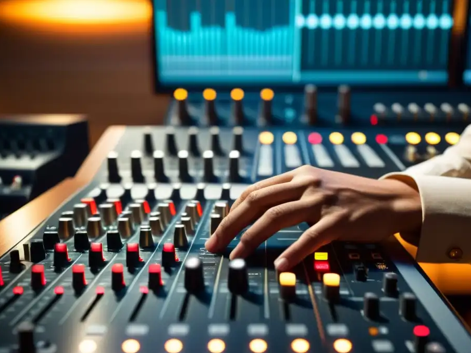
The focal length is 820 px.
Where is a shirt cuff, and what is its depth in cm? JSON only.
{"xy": [450, 218], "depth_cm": 71.9}
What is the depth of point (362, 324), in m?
0.583
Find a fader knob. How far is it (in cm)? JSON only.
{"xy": [194, 275], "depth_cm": 62.3}
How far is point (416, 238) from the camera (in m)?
0.735
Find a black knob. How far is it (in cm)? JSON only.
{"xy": [26, 340], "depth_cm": 54.7}
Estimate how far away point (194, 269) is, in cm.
62.3
